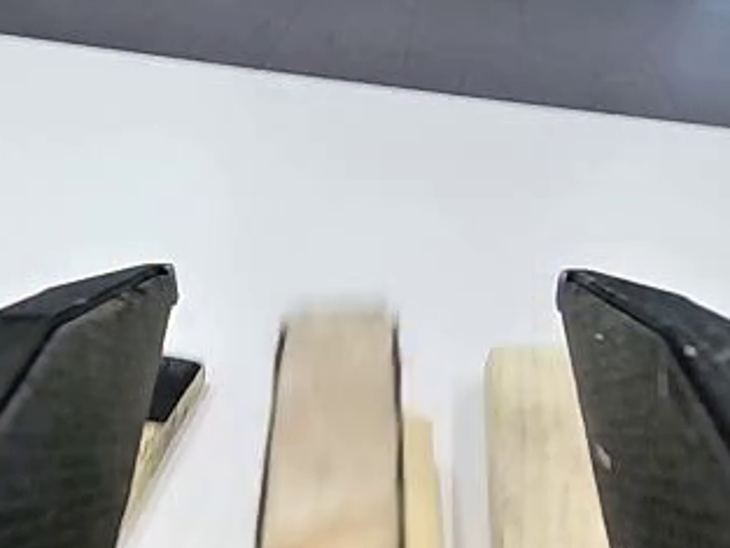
Report the depth value at the spot at <383, 241>. The camera is 0.325m from the spot at <383, 241>.
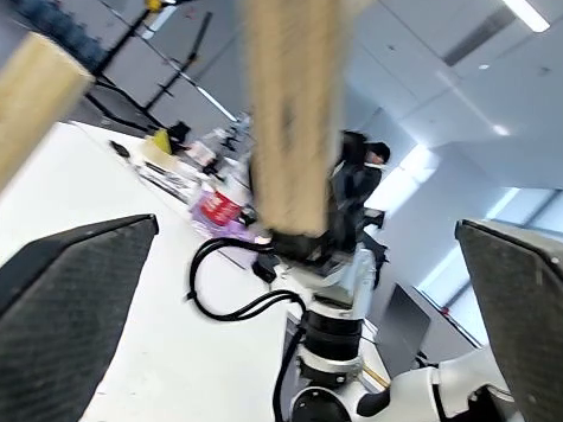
Report the depth value at the spot at <95, 228>. The camera is 0.080m from the spot at <95, 228>.
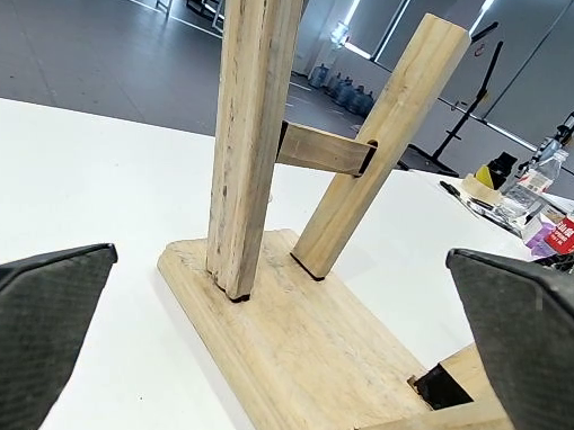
Report the depth value at the spot at <124, 307>. The camera is 0.223m from the spot at <124, 307>.
